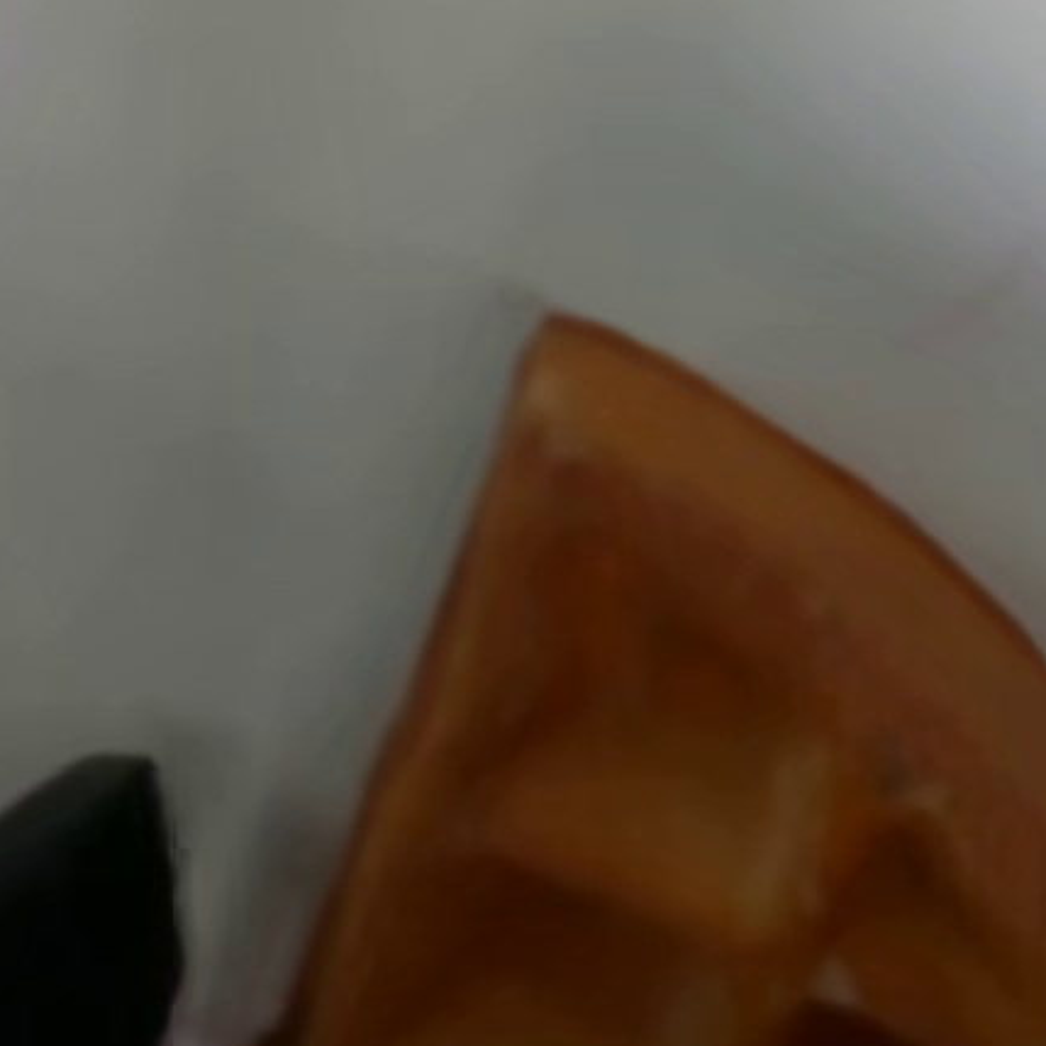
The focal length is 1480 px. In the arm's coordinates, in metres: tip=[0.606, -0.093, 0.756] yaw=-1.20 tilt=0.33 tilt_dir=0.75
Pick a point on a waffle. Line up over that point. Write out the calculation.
Waffle: at (744, 815)
Going straight down, the gripper lands at: (755, 869)
Offset right in the picture: about 0.001 m
Offset up in the picture: about 0.010 m
Picture right, in the arm's axes = (cos(yaw), sin(yaw)) = (cos(-1.20), sin(-1.20)) = (0.362, -0.932)
Picture up, in the arm's axes = (-sin(yaw), cos(yaw)) = (0.932, 0.362)
Move = offset right * picture right + offset up * picture up = 0.001 * (0.362, -0.932) + 0.010 * (0.932, 0.362) = (0.010, 0.003) m
Goal = tip + move = (0.606, -0.093) + (0.010, 0.003) = (0.616, -0.090) m
Distance to move = sqrt(0.010^2 + 0.003^2) = 0.010 m
Lined up before the move (within 0.02 m)? 0.010 < 0.02, so yes
